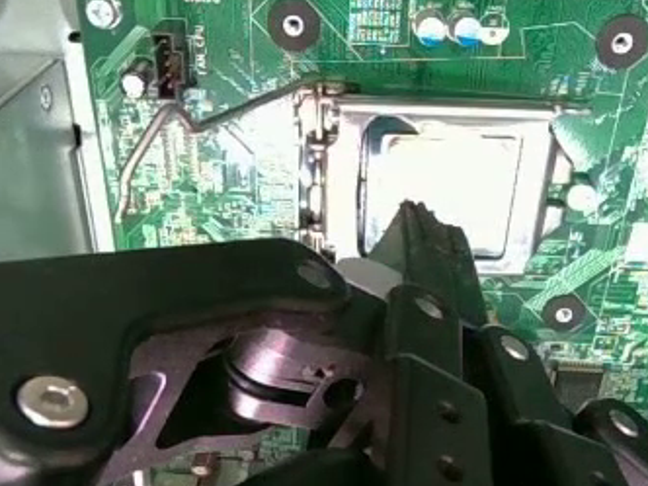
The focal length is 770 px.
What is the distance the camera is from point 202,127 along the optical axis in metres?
0.20

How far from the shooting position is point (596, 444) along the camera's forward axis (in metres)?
0.10

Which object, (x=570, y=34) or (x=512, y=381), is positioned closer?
(x=512, y=381)

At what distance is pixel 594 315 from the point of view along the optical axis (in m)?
0.21

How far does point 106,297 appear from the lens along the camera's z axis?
89 millimetres

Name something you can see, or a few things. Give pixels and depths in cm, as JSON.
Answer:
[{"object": "CPU socket", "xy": [328, 164], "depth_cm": 19.4}]

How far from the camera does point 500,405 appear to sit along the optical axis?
0.11 m

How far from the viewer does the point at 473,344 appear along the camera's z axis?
126 mm

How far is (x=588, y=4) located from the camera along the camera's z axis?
174 mm

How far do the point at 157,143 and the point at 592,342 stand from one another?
0.13 metres

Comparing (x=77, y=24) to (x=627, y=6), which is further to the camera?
(x=77, y=24)

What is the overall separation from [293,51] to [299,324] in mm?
95

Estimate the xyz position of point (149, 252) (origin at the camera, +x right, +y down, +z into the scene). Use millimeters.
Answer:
(-22, 1, 100)

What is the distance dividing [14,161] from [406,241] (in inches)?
3.53

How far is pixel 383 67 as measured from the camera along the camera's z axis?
0.18 m

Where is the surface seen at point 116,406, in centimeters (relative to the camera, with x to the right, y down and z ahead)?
(-2.0, 1.6, 7.4)

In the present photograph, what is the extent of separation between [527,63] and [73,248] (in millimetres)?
126

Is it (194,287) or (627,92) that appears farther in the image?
(627,92)
